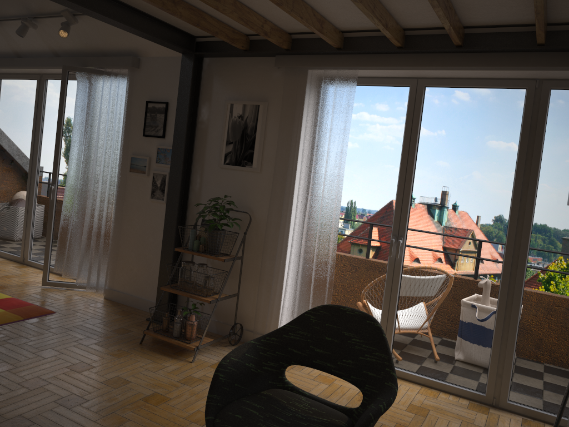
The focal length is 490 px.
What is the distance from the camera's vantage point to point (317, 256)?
12.1 ft

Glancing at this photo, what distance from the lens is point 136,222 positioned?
4.69 meters

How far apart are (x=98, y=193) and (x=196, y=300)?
59.0 inches

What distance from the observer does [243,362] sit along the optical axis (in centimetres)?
220

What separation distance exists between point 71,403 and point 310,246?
6.18 ft

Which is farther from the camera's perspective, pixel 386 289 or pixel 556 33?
pixel 386 289

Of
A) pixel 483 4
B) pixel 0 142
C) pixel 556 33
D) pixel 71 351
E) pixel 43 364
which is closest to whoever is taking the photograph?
pixel 483 4

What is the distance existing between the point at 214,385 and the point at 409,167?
226 centimetres

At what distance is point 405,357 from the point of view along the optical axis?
12.1ft

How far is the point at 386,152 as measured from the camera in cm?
379

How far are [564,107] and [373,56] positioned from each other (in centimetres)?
131

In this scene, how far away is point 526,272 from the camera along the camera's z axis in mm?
3318

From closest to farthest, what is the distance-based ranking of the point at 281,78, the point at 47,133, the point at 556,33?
the point at 556,33
the point at 281,78
the point at 47,133

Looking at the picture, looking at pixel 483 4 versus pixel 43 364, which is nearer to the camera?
pixel 483 4

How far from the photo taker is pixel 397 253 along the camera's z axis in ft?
12.0

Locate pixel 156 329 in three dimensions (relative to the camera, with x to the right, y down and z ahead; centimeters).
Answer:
(-98, 105, 378)

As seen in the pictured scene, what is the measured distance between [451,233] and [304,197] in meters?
1.11

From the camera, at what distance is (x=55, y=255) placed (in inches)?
198

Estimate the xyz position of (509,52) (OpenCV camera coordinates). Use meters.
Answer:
(1.41, -0.88, 3.10)

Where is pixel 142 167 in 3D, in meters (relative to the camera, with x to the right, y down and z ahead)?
(-1.34, -0.24, 4.64)

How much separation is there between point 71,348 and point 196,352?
0.90 m

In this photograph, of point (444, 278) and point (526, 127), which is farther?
point (444, 278)

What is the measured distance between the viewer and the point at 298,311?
3733mm
